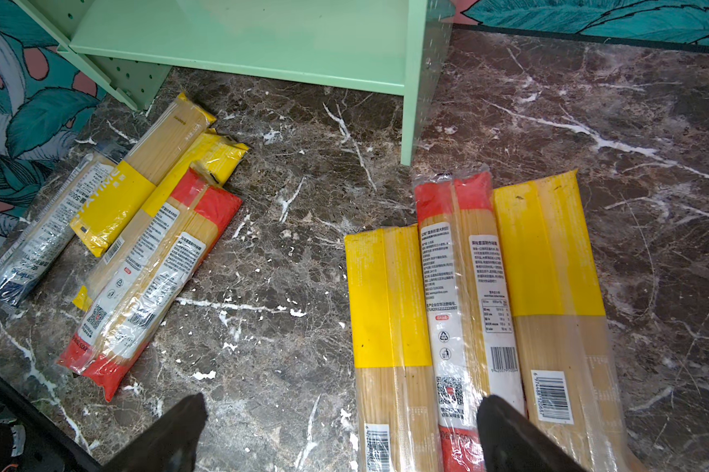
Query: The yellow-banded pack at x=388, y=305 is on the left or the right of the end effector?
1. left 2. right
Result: 2
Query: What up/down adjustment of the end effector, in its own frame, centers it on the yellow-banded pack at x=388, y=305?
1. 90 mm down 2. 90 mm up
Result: 1
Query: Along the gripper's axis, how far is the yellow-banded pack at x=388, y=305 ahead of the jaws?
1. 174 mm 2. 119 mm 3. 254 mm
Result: 1
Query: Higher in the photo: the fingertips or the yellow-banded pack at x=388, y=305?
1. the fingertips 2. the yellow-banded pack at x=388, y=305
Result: 2
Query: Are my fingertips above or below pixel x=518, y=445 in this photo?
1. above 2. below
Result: 1
